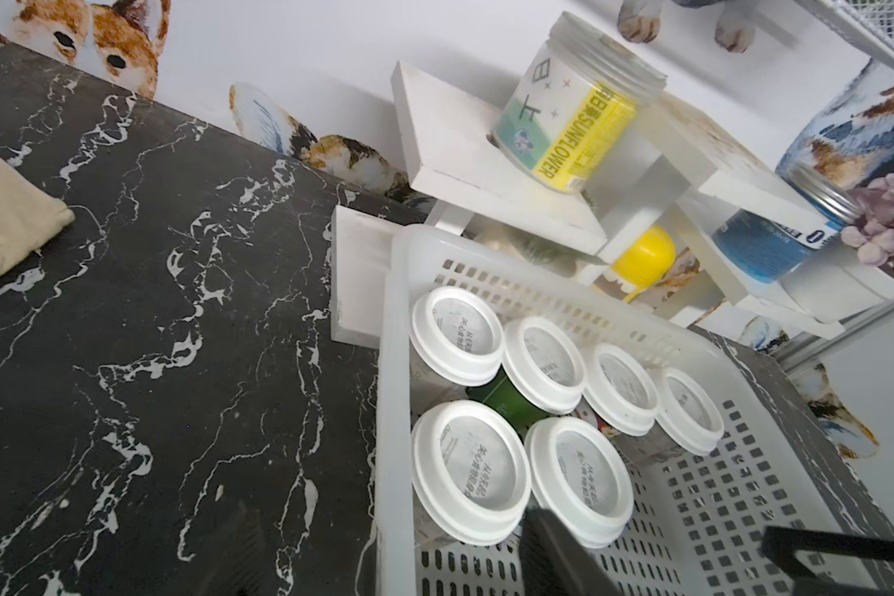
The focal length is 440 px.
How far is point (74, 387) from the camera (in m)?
0.256
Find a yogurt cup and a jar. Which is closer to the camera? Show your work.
Yogurt cup: pixel (468, 458), depth ≈ 24.3 cm
Jar: pixel (586, 85), depth ≈ 28.1 cm
Comparison: 24.3 < 28.1
Closer to the camera: yogurt cup
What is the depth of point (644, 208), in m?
0.379
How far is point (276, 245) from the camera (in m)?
0.400
